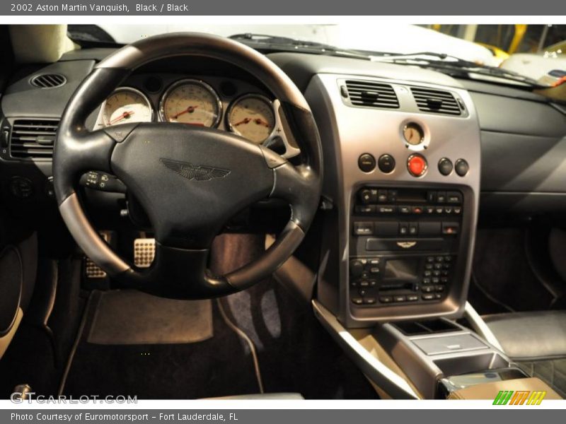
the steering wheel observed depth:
79.0 cm
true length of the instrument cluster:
32.6 cm
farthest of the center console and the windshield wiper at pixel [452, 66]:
the windshield wiper
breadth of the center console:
28.6 cm
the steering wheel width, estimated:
38.2 cm
